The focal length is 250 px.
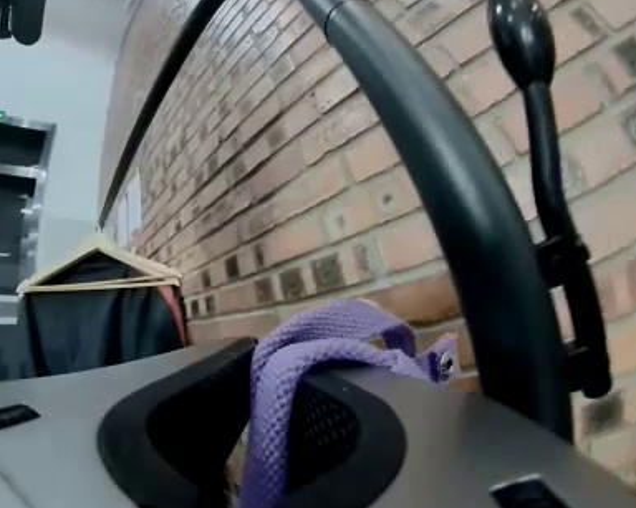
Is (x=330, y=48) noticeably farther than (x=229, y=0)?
No

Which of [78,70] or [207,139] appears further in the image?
[78,70]

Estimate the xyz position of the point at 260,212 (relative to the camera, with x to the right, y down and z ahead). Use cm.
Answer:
(-10.8, -7.8, 46.5)

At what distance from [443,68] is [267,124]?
0.327 metres

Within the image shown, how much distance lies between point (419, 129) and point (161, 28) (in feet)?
6.117

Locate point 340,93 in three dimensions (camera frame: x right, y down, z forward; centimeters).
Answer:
(4.5, -25.1, 35.1)

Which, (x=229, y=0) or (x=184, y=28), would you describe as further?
(x=229, y=0)

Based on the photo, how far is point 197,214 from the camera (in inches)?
24.09

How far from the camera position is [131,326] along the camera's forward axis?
22.75 inches

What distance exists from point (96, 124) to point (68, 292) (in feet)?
8.828

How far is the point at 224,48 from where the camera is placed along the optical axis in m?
0.536

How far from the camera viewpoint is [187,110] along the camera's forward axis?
0.663 meters

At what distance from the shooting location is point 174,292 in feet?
2.197

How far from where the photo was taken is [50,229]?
3.117ft

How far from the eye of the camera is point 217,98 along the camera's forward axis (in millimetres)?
554

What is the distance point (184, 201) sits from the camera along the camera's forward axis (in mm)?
665

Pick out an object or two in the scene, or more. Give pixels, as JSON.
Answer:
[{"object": "wooden hanger", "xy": [106, 282]}, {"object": "knob-tipped hook", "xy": [525, 33]}]

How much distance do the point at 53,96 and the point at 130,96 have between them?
1.679 metres
